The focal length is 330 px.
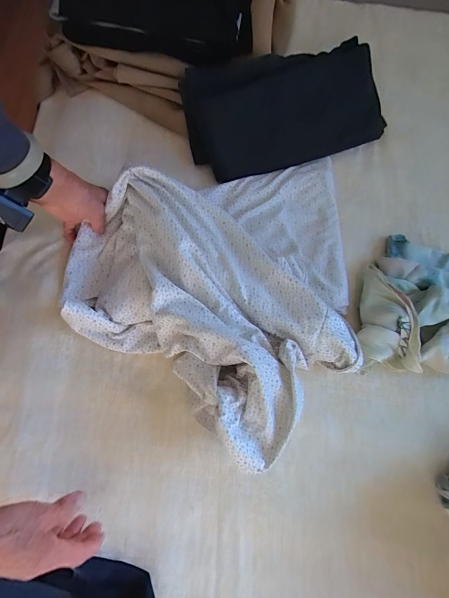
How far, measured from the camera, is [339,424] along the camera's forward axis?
499 mm

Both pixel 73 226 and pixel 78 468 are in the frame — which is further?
pixel 73 226

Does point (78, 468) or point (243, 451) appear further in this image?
point (78, 468)

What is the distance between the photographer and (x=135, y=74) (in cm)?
57.3

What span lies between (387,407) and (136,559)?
0.42m

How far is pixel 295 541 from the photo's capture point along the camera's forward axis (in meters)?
0.46

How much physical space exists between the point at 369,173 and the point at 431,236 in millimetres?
154

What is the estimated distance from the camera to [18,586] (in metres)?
0.42

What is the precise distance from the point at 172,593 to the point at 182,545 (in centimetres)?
5.5

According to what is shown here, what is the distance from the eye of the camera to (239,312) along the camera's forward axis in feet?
1.60

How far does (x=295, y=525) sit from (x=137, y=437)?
260mm

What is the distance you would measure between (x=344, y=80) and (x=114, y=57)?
0.40 m

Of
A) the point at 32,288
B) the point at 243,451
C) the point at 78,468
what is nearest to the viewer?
the point at 243,451

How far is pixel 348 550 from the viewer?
459 millimetres

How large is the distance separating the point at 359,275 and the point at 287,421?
269 mm

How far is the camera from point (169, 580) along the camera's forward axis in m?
0.45

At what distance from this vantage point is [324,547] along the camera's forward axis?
46.1cm

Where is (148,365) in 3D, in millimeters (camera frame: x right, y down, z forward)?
(-117, 103, 504)

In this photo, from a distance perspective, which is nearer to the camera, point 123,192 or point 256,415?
point 256,415

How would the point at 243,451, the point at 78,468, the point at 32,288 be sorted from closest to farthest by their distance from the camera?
the point at 243,451 → the point at 78,468 → the point at 32,288

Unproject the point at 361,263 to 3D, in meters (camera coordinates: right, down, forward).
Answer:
(0.234, -0.061, 0.558)

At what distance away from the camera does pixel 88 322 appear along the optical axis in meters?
0.48

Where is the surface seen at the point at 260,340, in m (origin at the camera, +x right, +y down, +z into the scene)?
(0.053, 0.062, 0.479)
